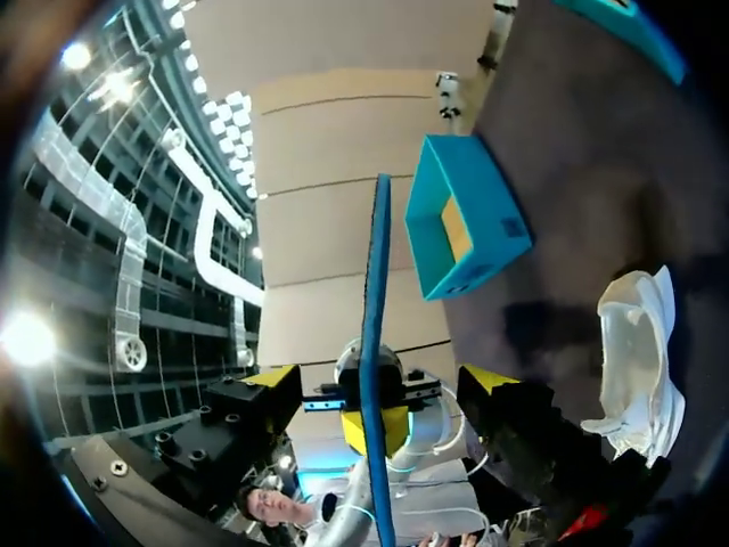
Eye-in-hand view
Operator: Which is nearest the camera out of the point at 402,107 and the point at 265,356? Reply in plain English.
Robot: The point at 265,356 is nearer the lens.
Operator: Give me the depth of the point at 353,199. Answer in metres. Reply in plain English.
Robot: The depth is 1.93 metres.
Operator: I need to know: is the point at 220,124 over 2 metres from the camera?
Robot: Yes.
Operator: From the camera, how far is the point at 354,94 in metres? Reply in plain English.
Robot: I'd estimate 1.66 metres.
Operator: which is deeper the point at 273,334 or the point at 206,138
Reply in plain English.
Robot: Farther: the point at 206,138
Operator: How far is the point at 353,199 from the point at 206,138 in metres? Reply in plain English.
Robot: About 5.75 metres, straight-line.
